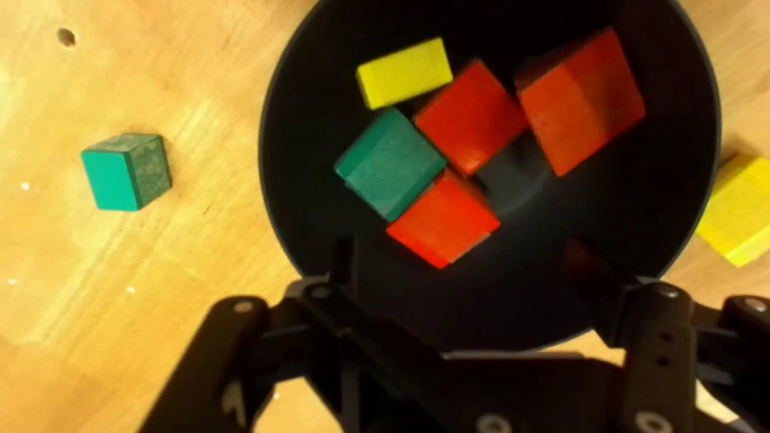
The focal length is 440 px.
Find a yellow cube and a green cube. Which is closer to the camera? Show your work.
Yellow cube: pixel (405, 74), depth ≈ 16.6 cm
Green cube: pixel (124, 161), depth ≈ 22.0 cm
Comparison: 16.6 < 22.0
Closer to the camera: yellow cube
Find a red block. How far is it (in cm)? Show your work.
Pixel: (471, 121)
Edges: (440, 150), (504, 90)
Size in pixels = √((504 - 440)² + (150 - 90)²) = 88 px
Physical size ≈ 3.6 cm
Distance = focal length · physical size / size in pixels = 440 · 3.6 / 88 = 18.0 cm
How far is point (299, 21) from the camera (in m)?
0.213
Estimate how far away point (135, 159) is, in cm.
22.7
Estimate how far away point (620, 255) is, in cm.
19.3
